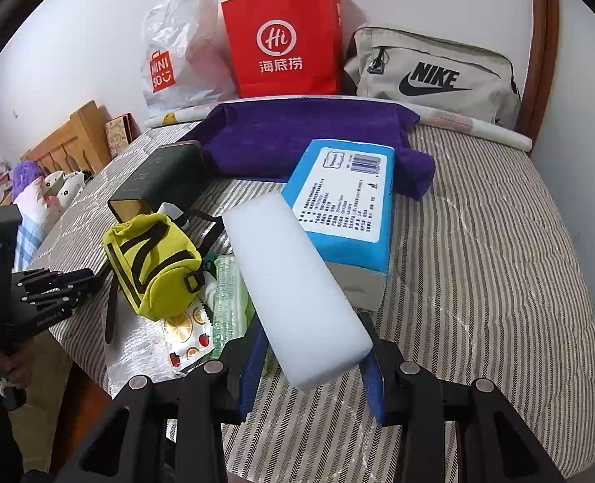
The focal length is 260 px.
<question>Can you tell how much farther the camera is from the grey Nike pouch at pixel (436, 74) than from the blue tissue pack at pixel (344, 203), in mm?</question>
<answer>163mm</answer>
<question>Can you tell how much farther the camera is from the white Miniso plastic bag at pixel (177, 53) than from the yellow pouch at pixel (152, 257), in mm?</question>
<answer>214mm</answer>
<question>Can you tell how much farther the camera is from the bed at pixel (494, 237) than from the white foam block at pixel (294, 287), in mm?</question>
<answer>134mm</answer>
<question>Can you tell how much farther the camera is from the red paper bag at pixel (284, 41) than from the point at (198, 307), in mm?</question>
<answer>211mm</answer>
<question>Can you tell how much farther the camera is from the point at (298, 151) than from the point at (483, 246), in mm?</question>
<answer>67mm</answer>
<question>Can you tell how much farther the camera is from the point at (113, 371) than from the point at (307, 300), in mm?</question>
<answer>88mm</answer>
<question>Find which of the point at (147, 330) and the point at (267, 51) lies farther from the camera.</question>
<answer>the point at (267, 51)</answer>
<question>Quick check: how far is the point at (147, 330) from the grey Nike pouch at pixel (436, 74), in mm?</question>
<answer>571mm</answer>
